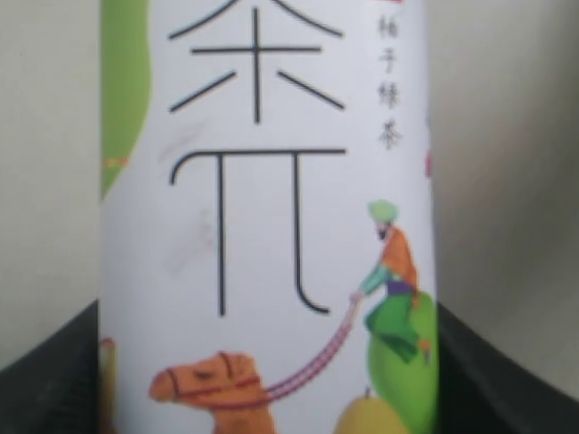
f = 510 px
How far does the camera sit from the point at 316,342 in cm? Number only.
8.0
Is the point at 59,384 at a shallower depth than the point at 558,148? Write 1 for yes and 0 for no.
1
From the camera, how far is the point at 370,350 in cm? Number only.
8.2
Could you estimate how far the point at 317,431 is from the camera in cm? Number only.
8.0
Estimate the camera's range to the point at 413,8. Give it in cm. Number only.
8.7
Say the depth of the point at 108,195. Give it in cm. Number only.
8.5
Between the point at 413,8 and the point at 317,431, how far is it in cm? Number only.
7.0
